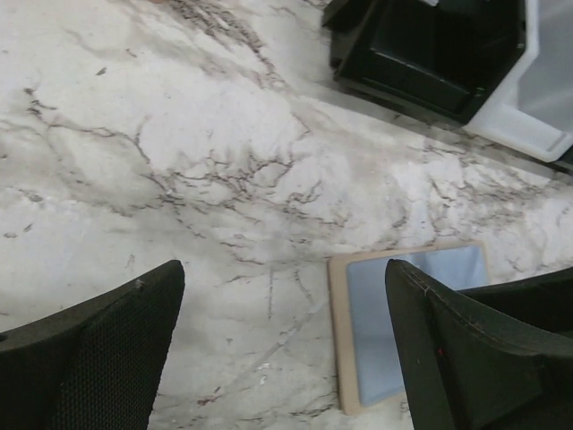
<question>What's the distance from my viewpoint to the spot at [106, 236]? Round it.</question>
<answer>approximately 20 centimeters</answer>
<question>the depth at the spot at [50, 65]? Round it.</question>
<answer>approximately 20 centimeters</answer>
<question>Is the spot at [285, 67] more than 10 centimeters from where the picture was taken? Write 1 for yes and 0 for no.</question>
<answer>1</answer>
